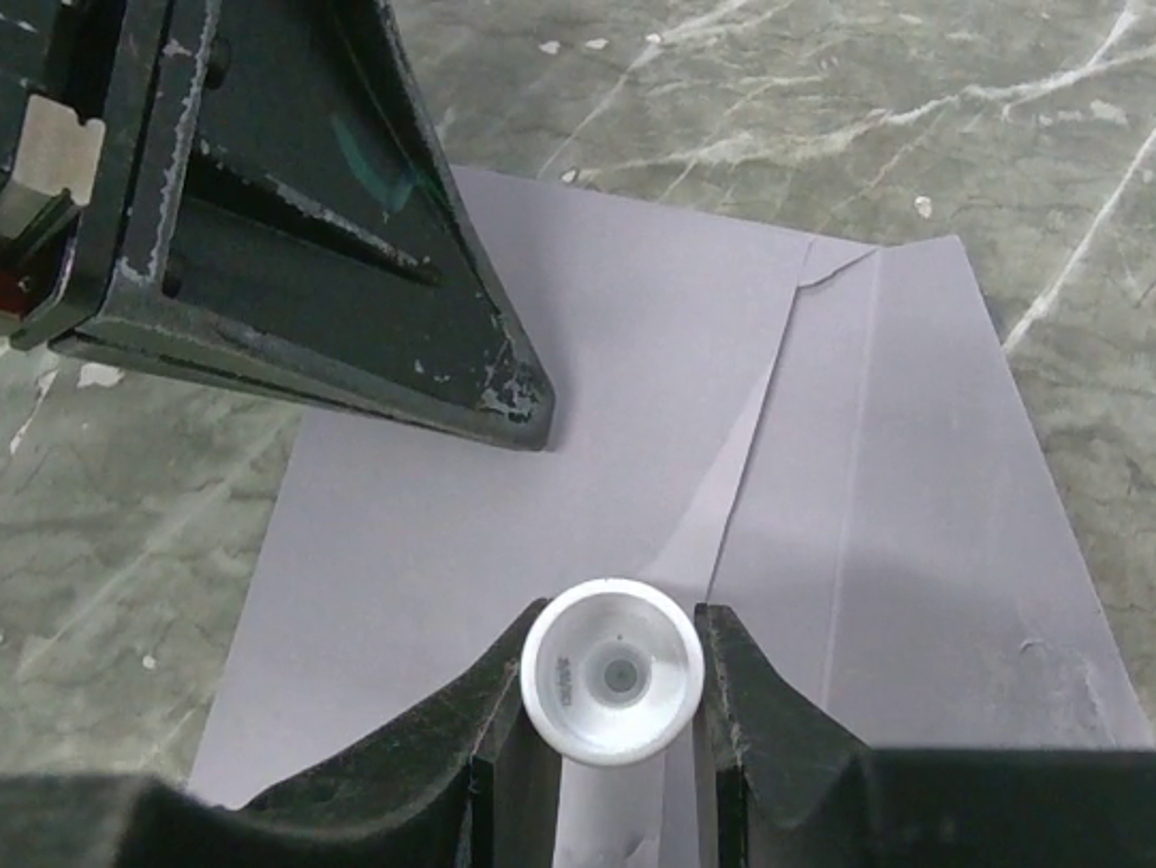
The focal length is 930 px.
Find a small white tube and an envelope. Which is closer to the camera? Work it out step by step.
Small white tube: pixel (614, 661), depth ≈ 12.1 cm
Envelope: pixel (791, 469), depth ≈ 18.7 cm
Depths: 12.1 < 18.7
Answer: small white tube
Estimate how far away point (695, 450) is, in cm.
18.7
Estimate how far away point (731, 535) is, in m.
0.182
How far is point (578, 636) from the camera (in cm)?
12.0
